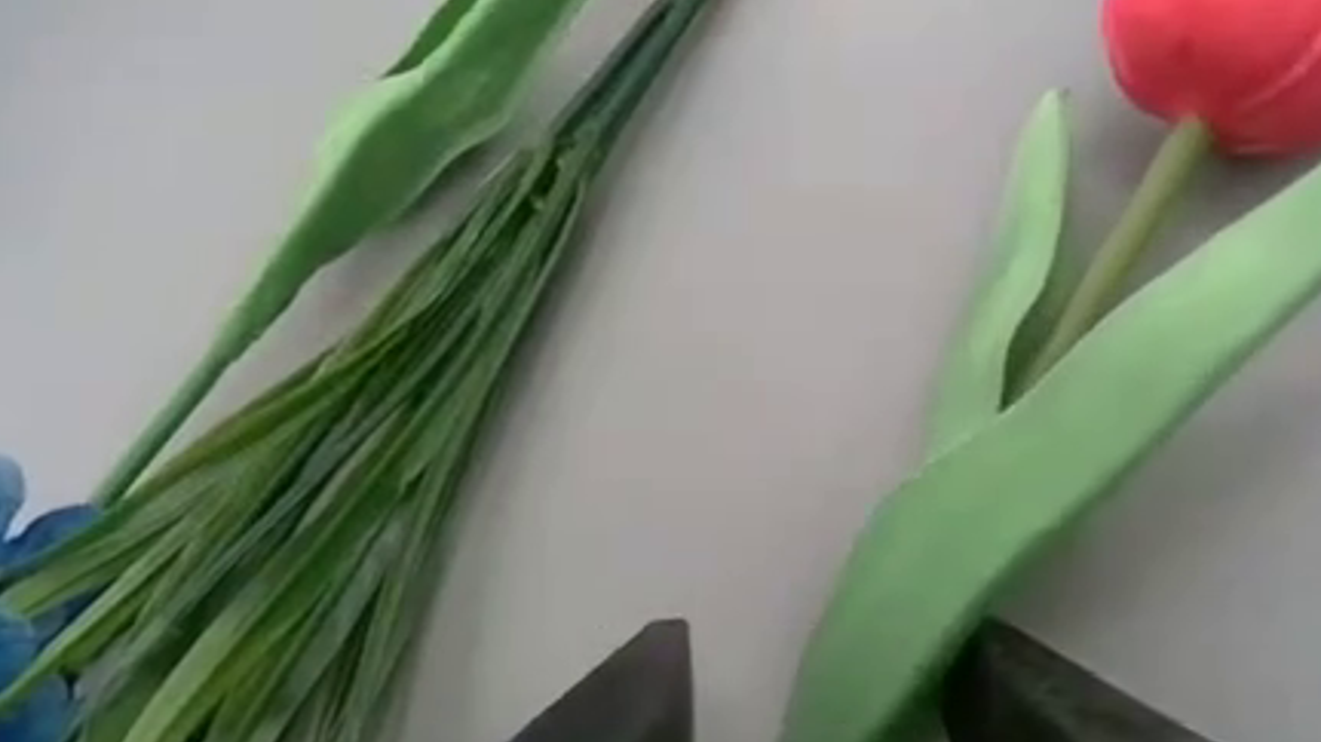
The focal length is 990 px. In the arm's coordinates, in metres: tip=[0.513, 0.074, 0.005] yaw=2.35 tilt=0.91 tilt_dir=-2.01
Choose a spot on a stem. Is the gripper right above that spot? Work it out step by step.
Stem: at (1184, 151)
Spot straight below the gripper: (826, 664)
Gap right in the image: about 0.046 m
Gap up in the image: about 0.050 m
Image right, in the arm's axes = (cos(yaw), sin(yaw)) = (cos(2.35), sin(2.35)) = (-0.703, 0.711)
Image up, in the arm's axes = (-sin(yaw), cos(yaw)) = (-0.711, -0.703)
Move = gap right * image right + gap up * image up = 0.046 * (-0.703, 0.711) + 0.050 * (-0.711, -0.703) = (-0.068, -0.002) m
Target = tip + move = (0.513, 0.074) + (-0.068, -0.002) = (0.445, 0.072) m
Distance to move = sqrt((-0.068)^2 + (-0.002)^2) = 0.068 m
Lined up (within 0.02 m)? 0.068 >= 0.02, so no
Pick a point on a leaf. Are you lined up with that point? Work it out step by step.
Leaf: at (1012, 485)
Spot straight below the gripper: (826, 664)
Gap right in the image: about 0.024 m
Gap up in the image: about 0.010 m
Image right, in the arm's axes = (cos(yaw), sin(yaw)) = (cos(2.35), sin(2.35)) = (-0.703, 0.711)
Image up, in the arm's axes = (-sin(yaw), cos(yaw)) = (-0.711, -0.703)
Move = gap right * image right + gap up * image up = 0.024 * (-0.703, 0.711) + 0.010 * (-0.711, -0.703) = (-0.024, 0.010) m
Target = tip + move = (0.513, 0.074) + (-0.024, 0.010) = (0.489, 0.084) m
Distance to move = sqrt((-0.024)^2 + 0.010^2) = 0.026 m
Lined up (within 0.02 m)? 0.026 >= 0.02, so no
